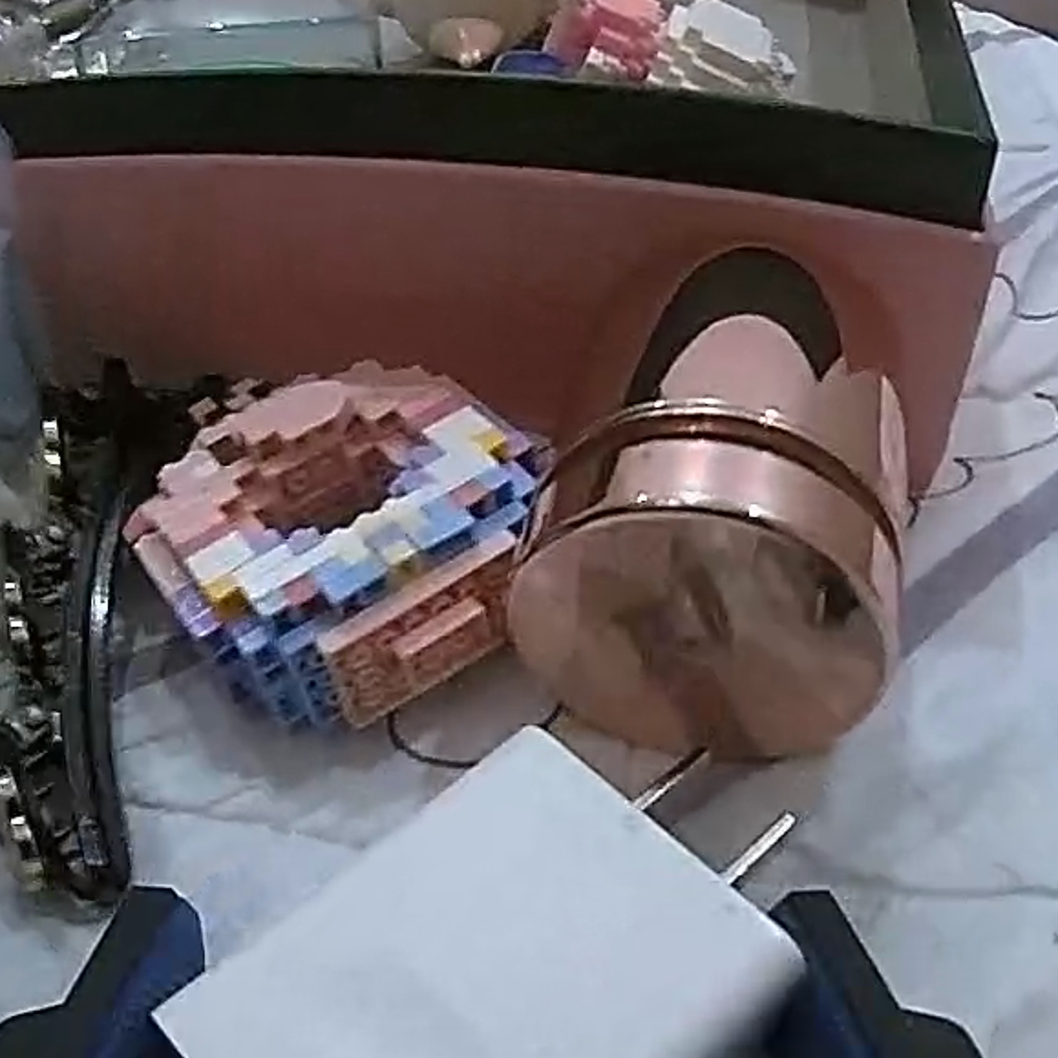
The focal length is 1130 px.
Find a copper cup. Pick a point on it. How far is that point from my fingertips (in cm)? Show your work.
Where the fingertips would meet: pixel (482, 942), depth ≈ 12.9 cm
Copper cup: pixel (711, 545), depth ≈ 11.3 cm
Forward = object depth − fingertip depth = 11.3 − 12.9 = -1.6 cm
Right of the fingertips ≈ 2.3 cm
Down from the fingertips ≈ -4.5 cm
Distance = √(forward² + right² + down²) = √((-1.6)² + 2.3² + (-4.5)²) = 5.3 cm
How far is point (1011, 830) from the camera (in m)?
0.126
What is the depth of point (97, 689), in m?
0.139
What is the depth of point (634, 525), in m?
0.114
